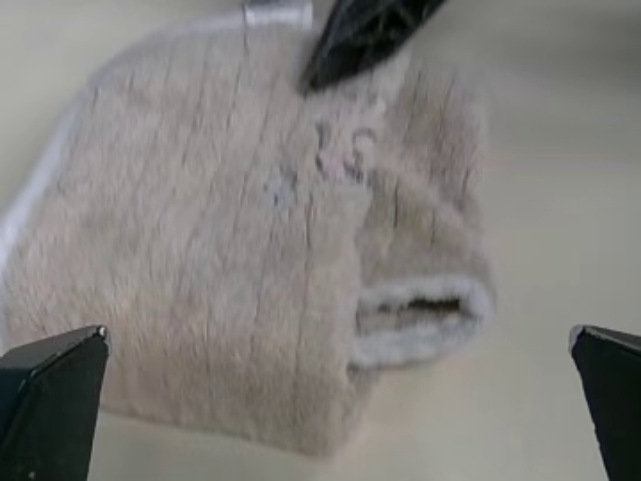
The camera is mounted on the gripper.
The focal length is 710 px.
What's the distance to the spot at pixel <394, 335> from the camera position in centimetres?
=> 20.5
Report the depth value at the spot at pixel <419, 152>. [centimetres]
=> 24.2
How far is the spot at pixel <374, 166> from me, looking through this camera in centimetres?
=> 22.3
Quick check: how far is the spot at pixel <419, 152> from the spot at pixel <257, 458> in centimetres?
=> 11.4
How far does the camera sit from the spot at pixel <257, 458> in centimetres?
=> 19.6
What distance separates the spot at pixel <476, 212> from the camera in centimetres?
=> 24.0
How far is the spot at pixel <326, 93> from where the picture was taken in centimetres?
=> 23.7
